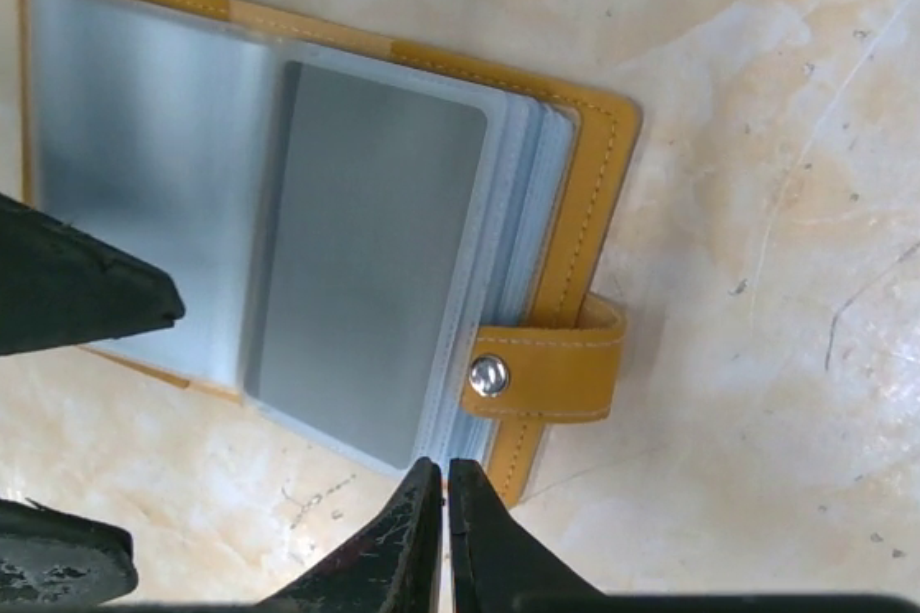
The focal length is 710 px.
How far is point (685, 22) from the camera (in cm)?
14.2
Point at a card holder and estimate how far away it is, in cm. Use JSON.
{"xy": [361, 182], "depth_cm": 16.9}
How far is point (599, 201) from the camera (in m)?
0.16
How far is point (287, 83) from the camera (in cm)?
17.2
